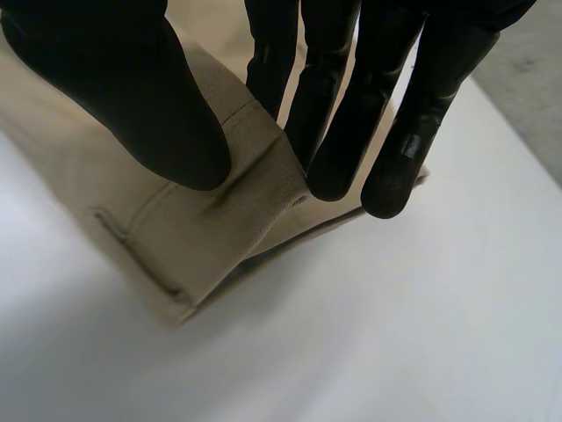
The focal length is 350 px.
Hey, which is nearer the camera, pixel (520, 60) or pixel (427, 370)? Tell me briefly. I'd say pixel (427, 370).
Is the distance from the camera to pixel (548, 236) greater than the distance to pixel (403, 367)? yep
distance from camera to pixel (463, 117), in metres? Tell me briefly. Around 0.540 metres.
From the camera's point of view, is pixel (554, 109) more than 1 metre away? nope
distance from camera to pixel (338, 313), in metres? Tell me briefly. Roughly 0.245 metres.
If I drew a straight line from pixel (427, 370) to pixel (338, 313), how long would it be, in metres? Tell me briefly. It comes to 0.087 metres.
